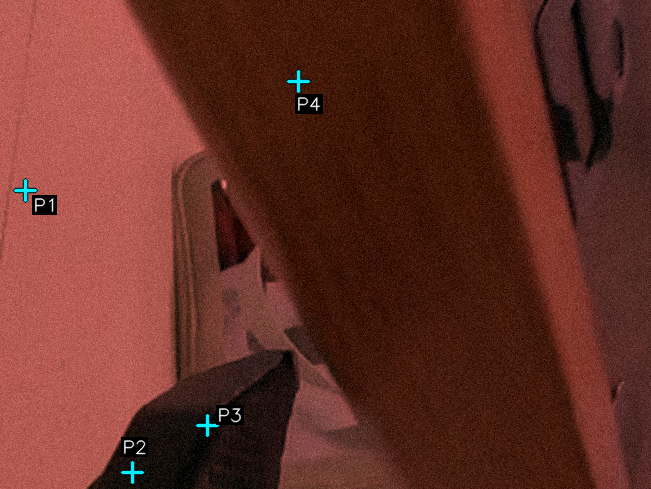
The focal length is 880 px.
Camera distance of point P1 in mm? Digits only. 360
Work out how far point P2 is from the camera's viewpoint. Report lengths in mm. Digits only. 74
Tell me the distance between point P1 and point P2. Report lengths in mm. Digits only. 305
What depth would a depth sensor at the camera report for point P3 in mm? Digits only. 79
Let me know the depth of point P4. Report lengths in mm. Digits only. 67
